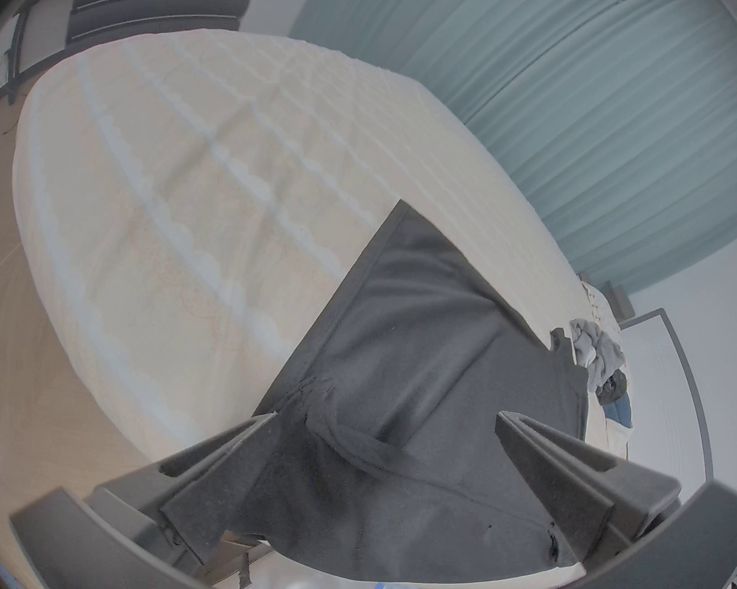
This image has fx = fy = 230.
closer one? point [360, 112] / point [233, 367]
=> Point [233, 367].
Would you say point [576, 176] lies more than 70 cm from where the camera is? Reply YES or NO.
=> YES.
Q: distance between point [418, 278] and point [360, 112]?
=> About 33.2 cm.
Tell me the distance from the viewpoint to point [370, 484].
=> About 12.4 cm.
